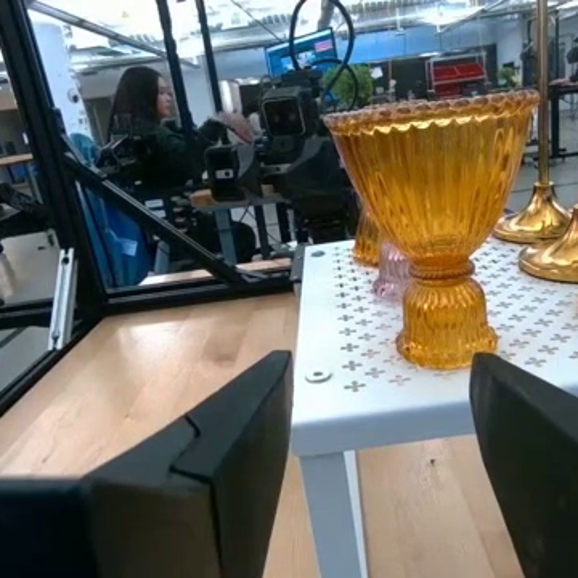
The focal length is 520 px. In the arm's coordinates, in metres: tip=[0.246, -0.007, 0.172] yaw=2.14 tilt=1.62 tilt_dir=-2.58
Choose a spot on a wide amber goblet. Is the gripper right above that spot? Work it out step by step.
Wide amber goblet: at (431, 153)
Going straight down, the gripper lands at: (406, 516)
Error right in the image: about 0.023 m
Error up in the image: about 0.064 m
Image right, in the arm's axes = (cos(yaw), sin(yaw)) = (cos(2.14), sin(2.14)) = (-0.539, 0.842)
Image up, in the arm's axes = (-sin(yaw), cos(yaw)) = (-0.842, -0.539)
Move = error right * image right + error up * image up = 0.023 * (-0.539, 0.842) + 0.064 * (-0.842, -0.539) = (-0.066, -0.015) m
New position = tip + move = (0.246, -0.007) + (-0.066, -0.015) = (0.180, -0.022) m
Length of the move = sqrt((-0.066)^2 + (-0.015)^2) = 0.068 m
Lined up (within 0.02 m)? 0.068 >= 0.02, so no
